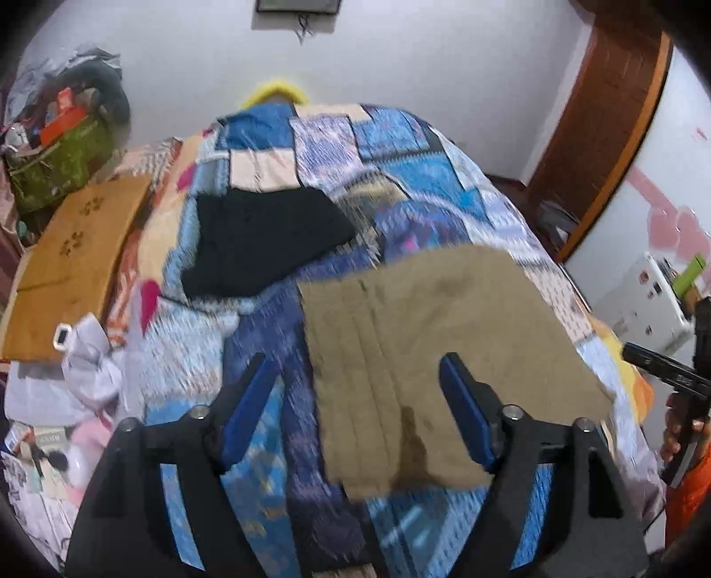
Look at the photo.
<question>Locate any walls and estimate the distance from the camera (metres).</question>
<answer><422, 67>, 1.187 m</answer>
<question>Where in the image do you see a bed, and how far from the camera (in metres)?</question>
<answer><391, 147>, 0.662 m</answer>
